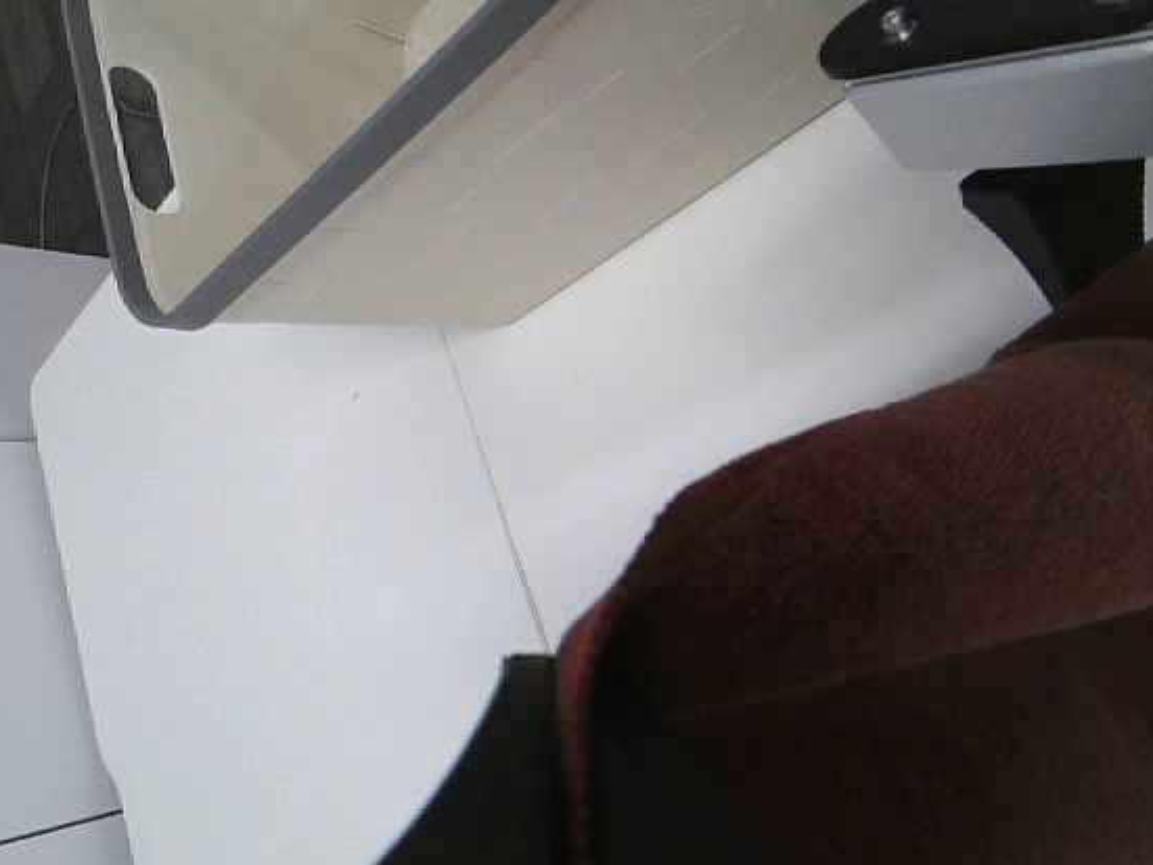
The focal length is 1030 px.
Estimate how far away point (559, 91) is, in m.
0.372
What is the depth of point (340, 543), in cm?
71.9
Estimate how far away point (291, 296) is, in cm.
46.5
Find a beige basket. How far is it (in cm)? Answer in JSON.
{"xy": [396, 162], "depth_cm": 38.1}
